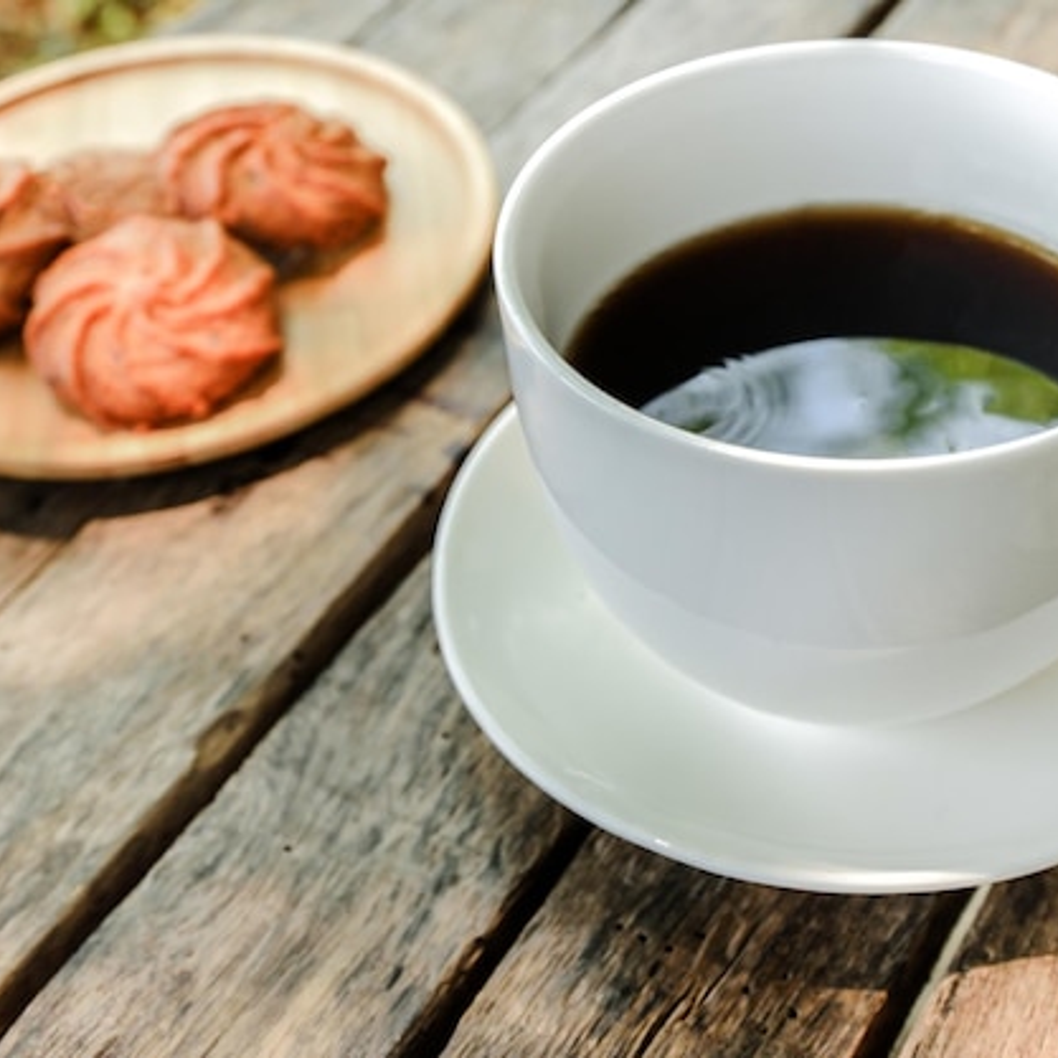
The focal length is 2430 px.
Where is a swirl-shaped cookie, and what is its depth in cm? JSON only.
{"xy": [153, 320], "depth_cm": 40.7}
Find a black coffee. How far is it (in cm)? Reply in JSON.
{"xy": [858, 333], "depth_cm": 36.5}
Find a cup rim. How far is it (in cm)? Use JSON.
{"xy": [813, 460], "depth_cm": 29.3}
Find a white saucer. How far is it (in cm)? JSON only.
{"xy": [838, 775], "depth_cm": 33.2}
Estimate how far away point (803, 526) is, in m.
0.30
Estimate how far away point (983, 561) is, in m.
0.30
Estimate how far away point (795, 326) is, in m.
0.36
